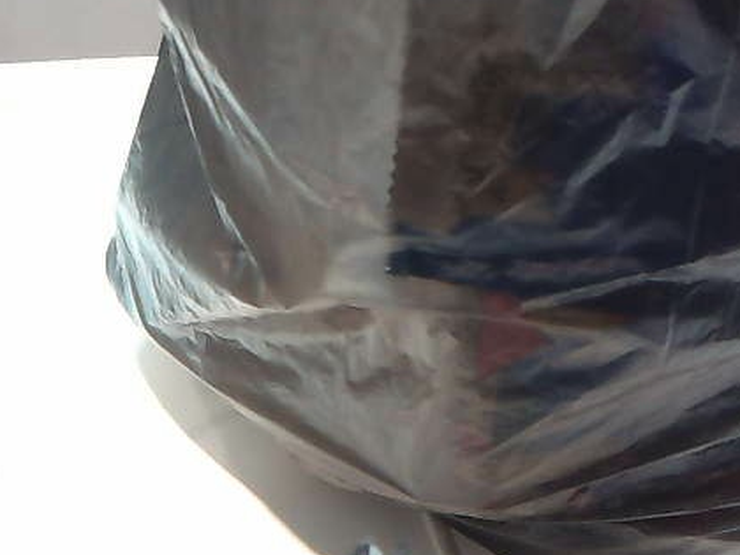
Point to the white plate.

Not found.

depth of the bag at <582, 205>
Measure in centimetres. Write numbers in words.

Sixteen centimetres.

